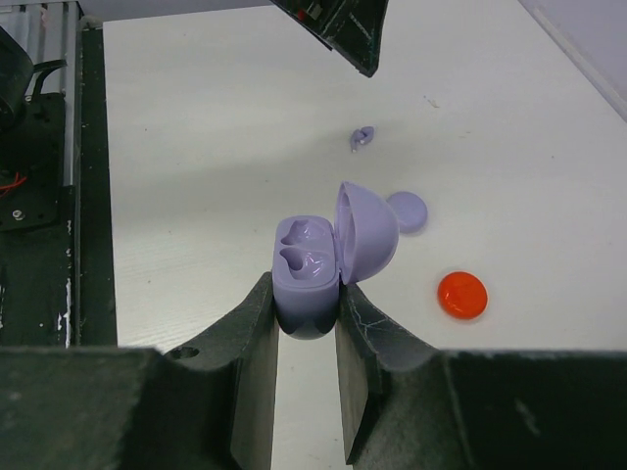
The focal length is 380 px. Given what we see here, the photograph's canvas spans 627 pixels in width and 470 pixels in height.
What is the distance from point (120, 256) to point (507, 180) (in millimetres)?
460

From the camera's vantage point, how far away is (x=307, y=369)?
352 mm

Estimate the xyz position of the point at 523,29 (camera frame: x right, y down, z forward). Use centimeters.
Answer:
(35.3, -34.6, 63.4)

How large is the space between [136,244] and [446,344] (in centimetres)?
33.2

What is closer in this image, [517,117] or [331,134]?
[331,134]

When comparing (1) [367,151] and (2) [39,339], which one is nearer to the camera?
(2) [39,339]

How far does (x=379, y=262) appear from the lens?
0.387ft

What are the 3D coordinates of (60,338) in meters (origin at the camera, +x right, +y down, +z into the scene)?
(-0.234, 0.094, 0.350)

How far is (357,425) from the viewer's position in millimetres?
82

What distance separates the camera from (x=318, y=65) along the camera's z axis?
55.6 centimetres

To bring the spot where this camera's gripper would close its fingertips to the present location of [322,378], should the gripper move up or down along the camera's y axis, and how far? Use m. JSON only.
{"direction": "down", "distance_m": 0.113}

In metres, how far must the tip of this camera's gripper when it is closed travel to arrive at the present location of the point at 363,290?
0.25

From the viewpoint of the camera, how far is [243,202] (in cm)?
43.5

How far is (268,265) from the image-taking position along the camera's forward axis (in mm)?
399

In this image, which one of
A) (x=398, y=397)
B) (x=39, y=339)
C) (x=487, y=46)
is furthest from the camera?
(x=487, y=46)

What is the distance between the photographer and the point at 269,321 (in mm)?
106

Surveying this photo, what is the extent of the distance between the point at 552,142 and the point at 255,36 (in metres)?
0.45

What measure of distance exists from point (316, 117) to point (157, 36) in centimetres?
28.3

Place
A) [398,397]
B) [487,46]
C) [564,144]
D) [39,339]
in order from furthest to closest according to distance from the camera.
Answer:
[487,46] → [564,144] → [39,339] → [398,397]

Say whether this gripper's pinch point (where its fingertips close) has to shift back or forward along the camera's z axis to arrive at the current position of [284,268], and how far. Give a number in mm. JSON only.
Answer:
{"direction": "back", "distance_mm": 28}

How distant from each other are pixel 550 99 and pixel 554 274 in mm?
292

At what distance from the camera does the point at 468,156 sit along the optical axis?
0.49 meters

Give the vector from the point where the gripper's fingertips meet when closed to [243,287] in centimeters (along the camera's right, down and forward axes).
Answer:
(-6.9, 3.5, 23.7)

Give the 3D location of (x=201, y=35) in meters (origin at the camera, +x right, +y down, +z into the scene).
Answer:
(-0.169, -0.302, 0.572)

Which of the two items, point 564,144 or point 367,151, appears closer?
point 367,151

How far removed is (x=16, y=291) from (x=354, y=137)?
1.317 ft

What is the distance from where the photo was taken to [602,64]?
0.57 meters
